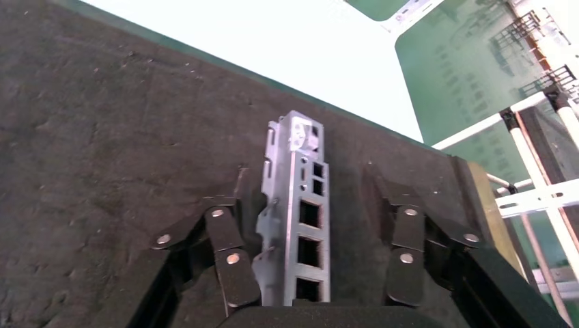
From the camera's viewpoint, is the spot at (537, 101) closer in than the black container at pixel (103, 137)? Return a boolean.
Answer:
False
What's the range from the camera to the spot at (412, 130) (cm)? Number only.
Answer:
54
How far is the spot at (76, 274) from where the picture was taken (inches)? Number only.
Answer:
4
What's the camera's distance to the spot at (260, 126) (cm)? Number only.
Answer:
19
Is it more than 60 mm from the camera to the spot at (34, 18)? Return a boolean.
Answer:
True
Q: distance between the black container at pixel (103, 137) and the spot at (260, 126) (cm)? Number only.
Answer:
9
